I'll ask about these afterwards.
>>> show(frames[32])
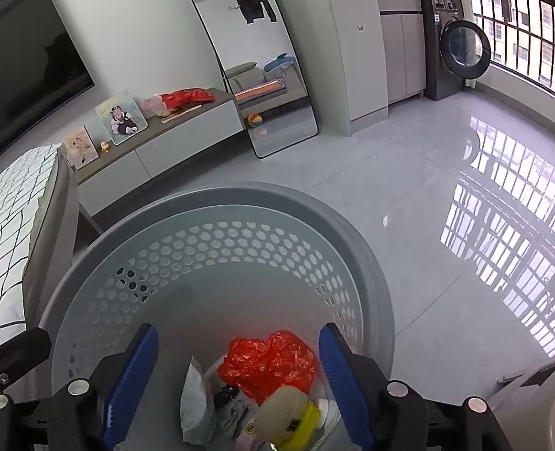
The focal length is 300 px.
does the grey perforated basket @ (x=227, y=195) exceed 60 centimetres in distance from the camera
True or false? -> False.
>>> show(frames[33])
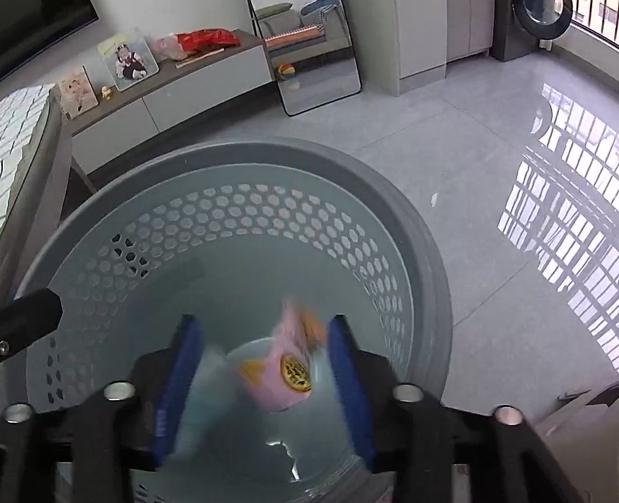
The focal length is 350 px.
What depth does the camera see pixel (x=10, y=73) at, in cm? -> 86.2 centimetres.
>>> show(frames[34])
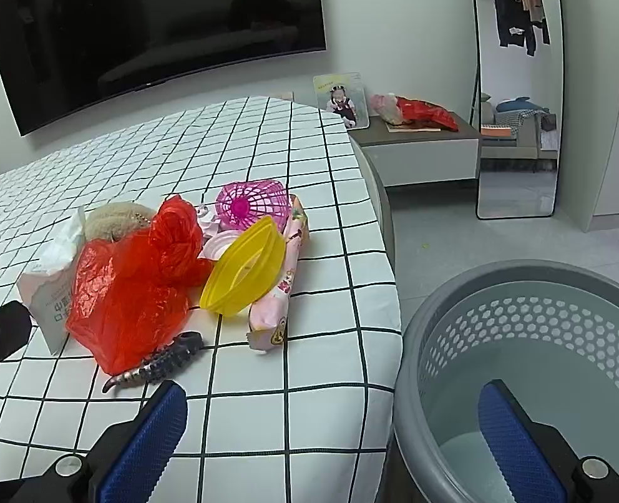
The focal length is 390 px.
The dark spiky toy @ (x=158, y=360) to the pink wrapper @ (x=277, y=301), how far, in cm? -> 8.4 centimetres.
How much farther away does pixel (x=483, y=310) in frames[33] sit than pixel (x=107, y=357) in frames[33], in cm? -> 60.2 centimetres.
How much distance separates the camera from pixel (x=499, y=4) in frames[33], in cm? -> 138.8 centimetres.
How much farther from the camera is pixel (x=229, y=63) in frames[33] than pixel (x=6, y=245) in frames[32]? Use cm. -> 97.7 centimetres.
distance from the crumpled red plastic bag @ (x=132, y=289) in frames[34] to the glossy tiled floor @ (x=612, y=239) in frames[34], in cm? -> 186.8 centimetres.
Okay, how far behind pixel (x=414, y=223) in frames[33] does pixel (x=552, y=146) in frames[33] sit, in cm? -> 103.1 centimetres.
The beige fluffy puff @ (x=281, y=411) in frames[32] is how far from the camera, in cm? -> 27.4 centimetres.
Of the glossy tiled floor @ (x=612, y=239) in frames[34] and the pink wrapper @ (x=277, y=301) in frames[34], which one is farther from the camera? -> The glossy tiled floor.
